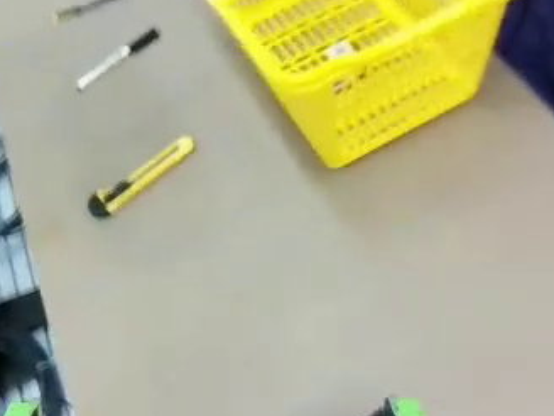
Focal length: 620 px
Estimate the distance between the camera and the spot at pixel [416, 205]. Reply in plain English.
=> Estimated at 24.0in.
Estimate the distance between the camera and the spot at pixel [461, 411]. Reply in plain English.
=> Estimated at 19.9in.
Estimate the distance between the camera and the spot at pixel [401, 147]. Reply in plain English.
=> Estimated at 25.3in.
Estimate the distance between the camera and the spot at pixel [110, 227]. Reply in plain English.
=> Estimated at 28.4in.
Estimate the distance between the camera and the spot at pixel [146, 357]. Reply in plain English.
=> Estimated at 24.6in.
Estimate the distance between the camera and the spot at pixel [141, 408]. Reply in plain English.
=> Estimated at 23.5in.
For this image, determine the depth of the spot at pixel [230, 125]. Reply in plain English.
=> About 29.1in.
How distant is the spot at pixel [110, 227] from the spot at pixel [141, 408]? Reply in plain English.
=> I get 9.1in.
